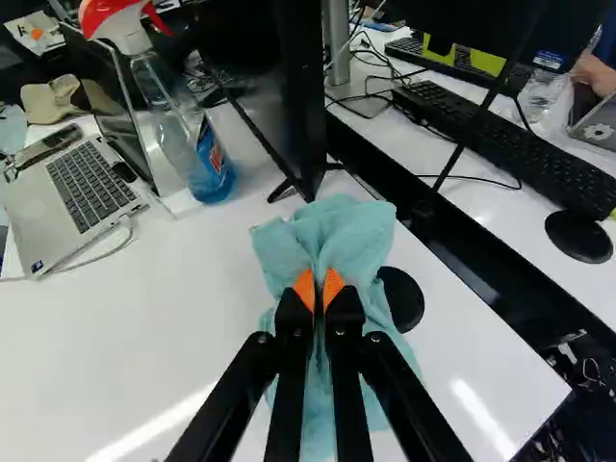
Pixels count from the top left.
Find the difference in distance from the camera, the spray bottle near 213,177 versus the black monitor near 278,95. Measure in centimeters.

approx. 12.5 cm

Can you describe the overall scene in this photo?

A gripper with black fingers and orange tips reaches over a white desk in what looks like a shared workspace. A laptop and cleaning supplies sit on the left, while keyboards, screens and loose cables fill the far side. Part of a person's hand shows near the upper right edge.

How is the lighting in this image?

The scene is brightly lit, with glare streaks reflecting off the white desk surface.

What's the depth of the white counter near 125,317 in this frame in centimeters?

approx. 30.7 cm

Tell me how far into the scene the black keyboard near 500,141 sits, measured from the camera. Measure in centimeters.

approx. 39.8 cm

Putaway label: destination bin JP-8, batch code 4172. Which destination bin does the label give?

The label gives bin JP-8 as the destination.

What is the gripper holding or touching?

A light teal cloth

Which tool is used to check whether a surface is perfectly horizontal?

A spirit level

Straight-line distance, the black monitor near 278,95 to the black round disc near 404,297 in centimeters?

approx. 28.1 cm

